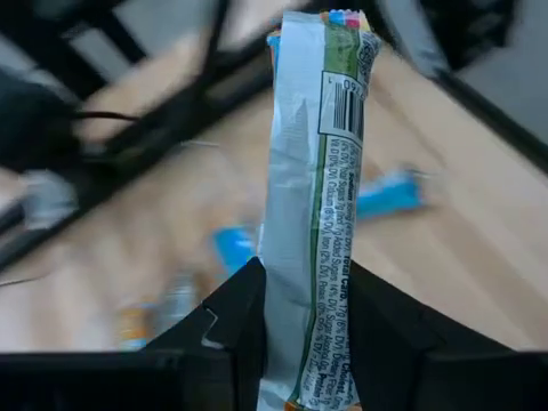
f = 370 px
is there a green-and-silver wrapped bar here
Yes
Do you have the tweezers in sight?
No
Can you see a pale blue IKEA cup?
No
